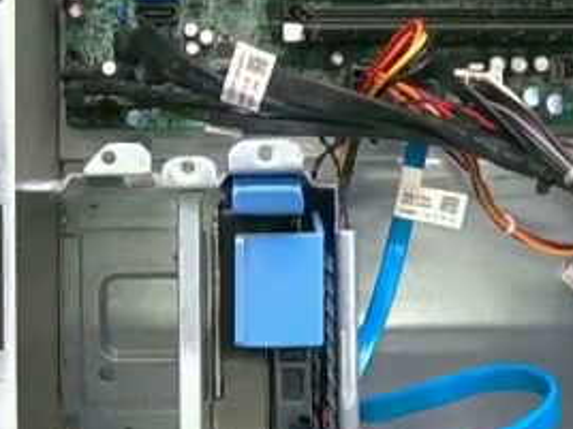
(1) How much extra depth does the point at (118,24) have over the point at (270,250)? Round it.
Solution: The camera's distance to the point at (118,24) is greater than its distance to the point at (270,250) by 5 inches.
(2) The point at (135,419) — depth? Round it.
Solution: From the lens, the point at (135,419) is about 14 inches away.
(3) Does the point at (475,340) sit beyond the 8 inches mark from the camera? Reply YES or NO.
Solution: YES.
(4) Estimate depth: the point at (140,220). Round it.
Solution: The range from the camera to the point at (140,220) is 14 inches.
(5) Camera distance of the point at (71,419)? Round it.
Solution: The camera's distance to the point at (71,419) comes out to 14 inches.
(6) does the point at (355,9) exceed 17 inches in distance from the camera
Reply YES or NO.
Solution: NO.
(7) How far apart are the point at (270,250) and the point at (118,24) in real space, point to point? Round it.
Solution: The 3D distance between the point at (270,250) and the point at (118,24) comes to 7 inches.
(8) Taking depth into account, what's the distance between the point at (355,9) and the point at (140,220)? Round it.
Solution: The point at (140,220) lies at a distance from the point at (355,9) of about 5 inches.
